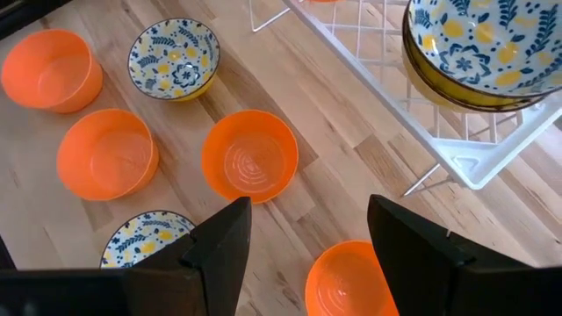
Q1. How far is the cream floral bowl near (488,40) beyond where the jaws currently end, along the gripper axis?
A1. Still 16.1 centimetres.

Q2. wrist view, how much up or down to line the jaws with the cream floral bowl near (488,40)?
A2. Go 6.6 centimetres up.

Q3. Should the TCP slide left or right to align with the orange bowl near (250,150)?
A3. Left for the orange bowl near (250,150).

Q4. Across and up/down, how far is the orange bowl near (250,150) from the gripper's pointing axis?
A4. It's 6.2 centimetres left and 7.3 centimetres down.

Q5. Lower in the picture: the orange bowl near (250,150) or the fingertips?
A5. In the picture, the fingertips appear lower than the orange bowl near (250,150).

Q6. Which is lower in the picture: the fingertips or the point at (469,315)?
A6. In the picture, the point at (469,315) appears lower than the fingertips.

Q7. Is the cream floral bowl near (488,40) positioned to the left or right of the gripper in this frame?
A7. Right, no doubt.

